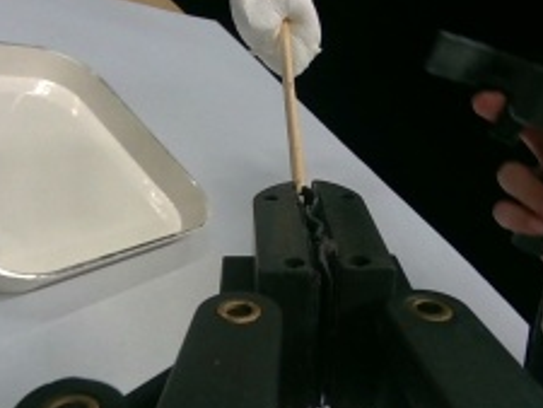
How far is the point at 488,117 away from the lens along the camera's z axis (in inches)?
13.01

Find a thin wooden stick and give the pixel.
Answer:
(293, 102)

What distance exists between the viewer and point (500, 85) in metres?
0.327

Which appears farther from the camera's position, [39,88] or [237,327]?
[39,88]

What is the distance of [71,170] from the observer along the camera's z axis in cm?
27.5

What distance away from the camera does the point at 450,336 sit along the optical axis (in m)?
0.069

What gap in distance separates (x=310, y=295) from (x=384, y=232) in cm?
41.7

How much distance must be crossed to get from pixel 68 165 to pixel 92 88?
72mm

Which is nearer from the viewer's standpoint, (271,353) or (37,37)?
(271,353)

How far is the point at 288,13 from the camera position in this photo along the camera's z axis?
0.463 ft

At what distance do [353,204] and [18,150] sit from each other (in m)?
0.212

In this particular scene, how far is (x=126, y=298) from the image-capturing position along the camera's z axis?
0.235m

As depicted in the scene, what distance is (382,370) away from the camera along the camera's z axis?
8.0 centimetres

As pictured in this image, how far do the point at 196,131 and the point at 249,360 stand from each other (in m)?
0.353

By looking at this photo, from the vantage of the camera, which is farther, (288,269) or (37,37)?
(37,37)

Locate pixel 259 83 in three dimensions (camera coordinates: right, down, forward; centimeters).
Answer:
(-1.4, -13.4, 58.4)

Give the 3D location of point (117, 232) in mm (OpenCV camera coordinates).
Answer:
(-78, 15, 261)

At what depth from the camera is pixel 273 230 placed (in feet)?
0.314
